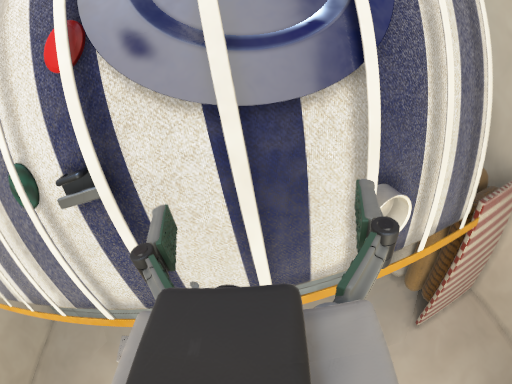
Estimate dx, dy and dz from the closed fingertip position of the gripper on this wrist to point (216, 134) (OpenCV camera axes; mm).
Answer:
(-62, -95, 155)

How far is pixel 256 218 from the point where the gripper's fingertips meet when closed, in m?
0.175

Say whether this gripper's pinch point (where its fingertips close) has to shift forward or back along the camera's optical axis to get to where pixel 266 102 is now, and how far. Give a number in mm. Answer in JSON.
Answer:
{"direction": "forward", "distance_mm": 119}

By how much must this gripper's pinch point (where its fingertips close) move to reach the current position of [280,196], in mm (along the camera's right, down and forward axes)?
(38, -3, 217)

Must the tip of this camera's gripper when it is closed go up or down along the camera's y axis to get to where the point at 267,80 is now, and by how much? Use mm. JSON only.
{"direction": "up", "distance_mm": 158}

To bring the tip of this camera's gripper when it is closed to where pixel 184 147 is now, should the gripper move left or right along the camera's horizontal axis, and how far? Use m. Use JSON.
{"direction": "left", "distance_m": 0.111}

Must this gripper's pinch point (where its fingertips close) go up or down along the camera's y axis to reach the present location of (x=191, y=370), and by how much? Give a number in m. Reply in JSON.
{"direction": "down", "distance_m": 0.018}

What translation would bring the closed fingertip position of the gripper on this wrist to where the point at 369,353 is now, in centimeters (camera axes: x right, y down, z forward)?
(2.4, 2.9, -12.0)

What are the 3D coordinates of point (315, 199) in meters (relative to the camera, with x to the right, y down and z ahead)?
(0.108, 0.014, 0.389)

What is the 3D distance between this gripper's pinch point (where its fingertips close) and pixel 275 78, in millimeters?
195

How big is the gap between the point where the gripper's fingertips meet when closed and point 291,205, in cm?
23.7

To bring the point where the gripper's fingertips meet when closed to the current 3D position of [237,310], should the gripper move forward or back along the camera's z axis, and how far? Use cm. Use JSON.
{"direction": "back", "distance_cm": 12.2}

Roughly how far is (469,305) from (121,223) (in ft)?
8.147

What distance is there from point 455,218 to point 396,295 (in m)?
1.445

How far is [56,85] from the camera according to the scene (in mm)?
224

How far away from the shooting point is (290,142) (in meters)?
0.334

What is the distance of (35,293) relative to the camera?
1.389ft

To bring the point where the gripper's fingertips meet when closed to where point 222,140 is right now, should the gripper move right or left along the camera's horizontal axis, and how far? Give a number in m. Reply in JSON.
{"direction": "left", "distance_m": 0.053}

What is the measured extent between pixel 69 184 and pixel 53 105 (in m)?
0.143

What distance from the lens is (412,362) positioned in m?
0.969
